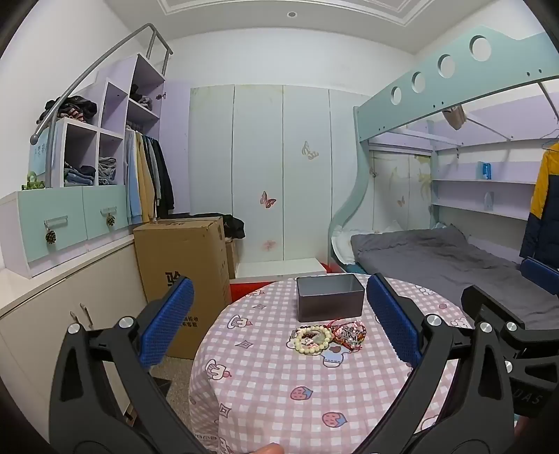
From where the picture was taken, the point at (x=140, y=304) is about 36 in away.
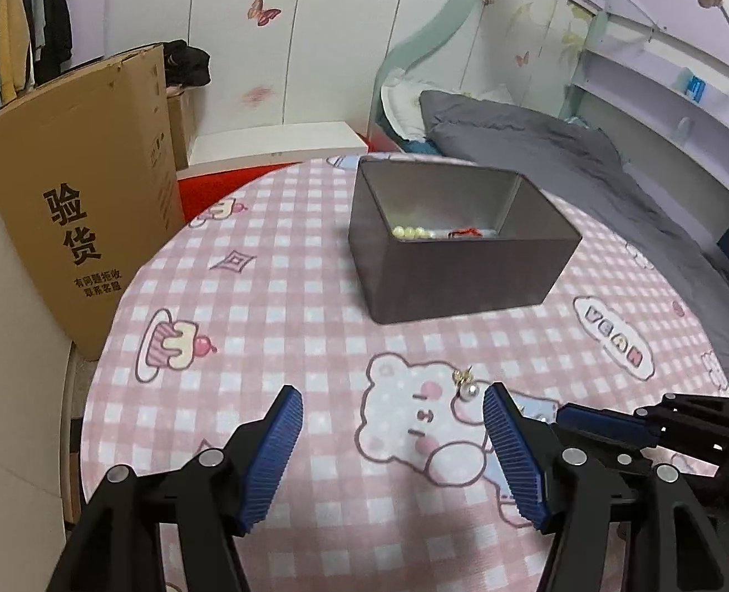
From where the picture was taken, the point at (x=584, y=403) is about 7 in away.
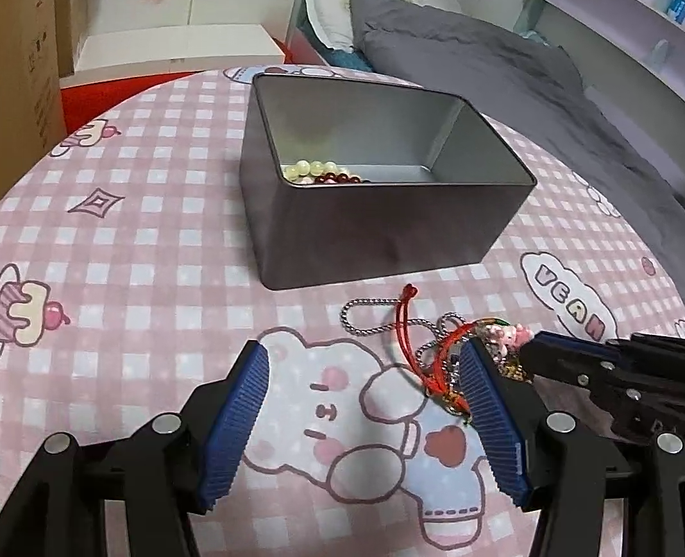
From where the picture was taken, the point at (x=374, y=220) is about 7 in away.
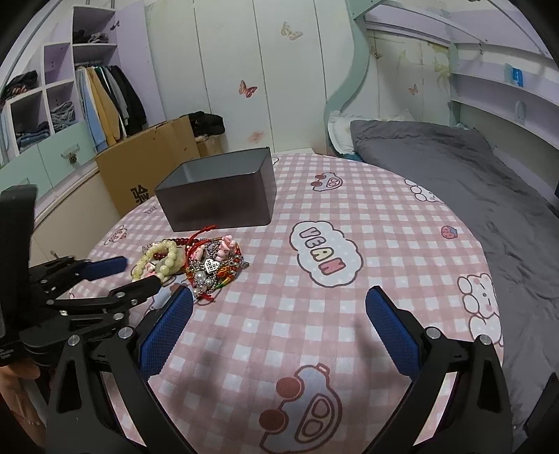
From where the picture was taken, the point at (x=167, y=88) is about 45 in away.
